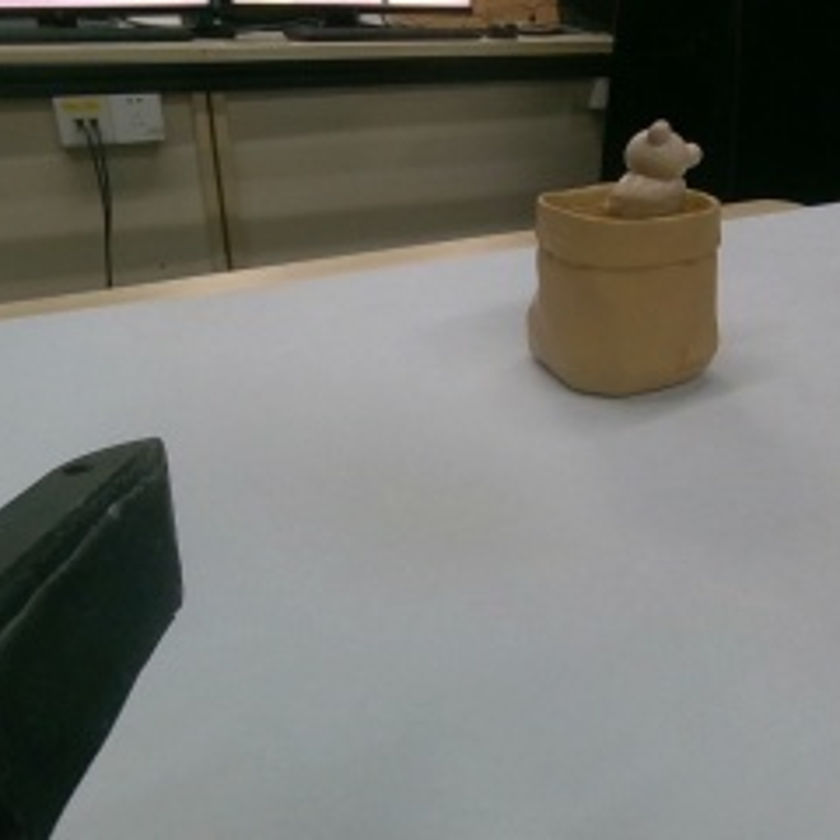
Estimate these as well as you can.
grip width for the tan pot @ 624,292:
7 cm
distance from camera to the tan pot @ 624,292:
31 cm
